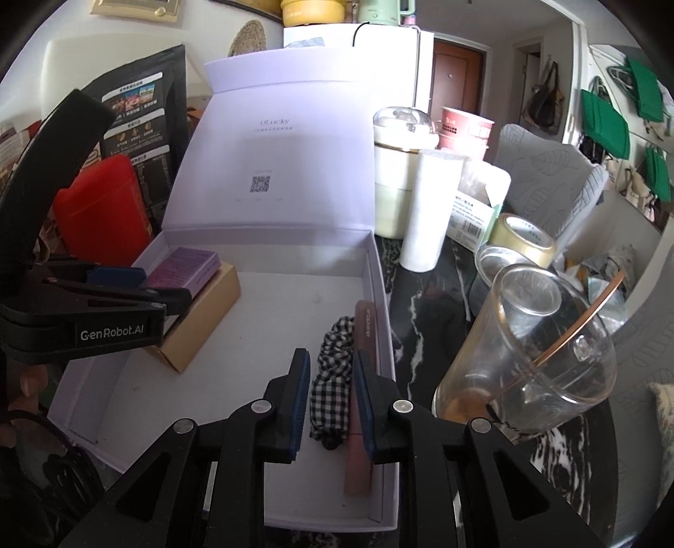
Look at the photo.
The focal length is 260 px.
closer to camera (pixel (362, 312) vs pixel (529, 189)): pixel (362, 312)
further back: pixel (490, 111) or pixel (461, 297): pixel (490, 111)
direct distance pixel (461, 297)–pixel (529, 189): 45.1 cm
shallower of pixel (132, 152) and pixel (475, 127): pixel (132, 152)
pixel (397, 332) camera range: 21.8 cm
